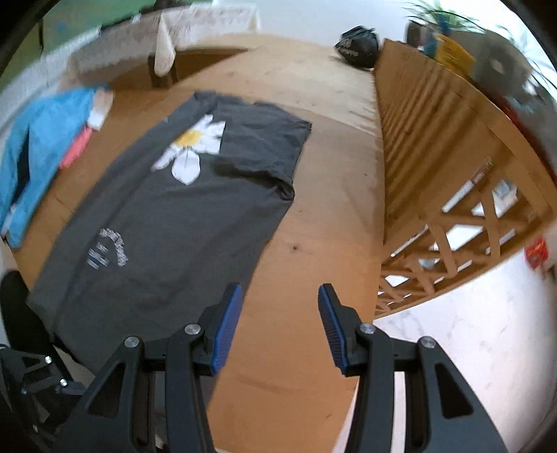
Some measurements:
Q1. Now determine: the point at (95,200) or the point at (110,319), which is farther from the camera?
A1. the point at (95,200)

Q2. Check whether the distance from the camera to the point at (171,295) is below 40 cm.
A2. yes

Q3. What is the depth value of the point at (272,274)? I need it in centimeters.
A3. about 28.6 cm

